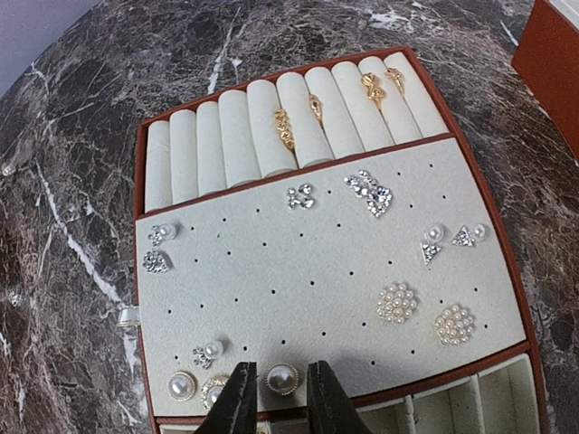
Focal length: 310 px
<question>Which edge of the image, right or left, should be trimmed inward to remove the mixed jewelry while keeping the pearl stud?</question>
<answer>right</answer>
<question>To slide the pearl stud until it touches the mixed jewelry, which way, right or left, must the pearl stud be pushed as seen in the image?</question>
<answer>right</answer>
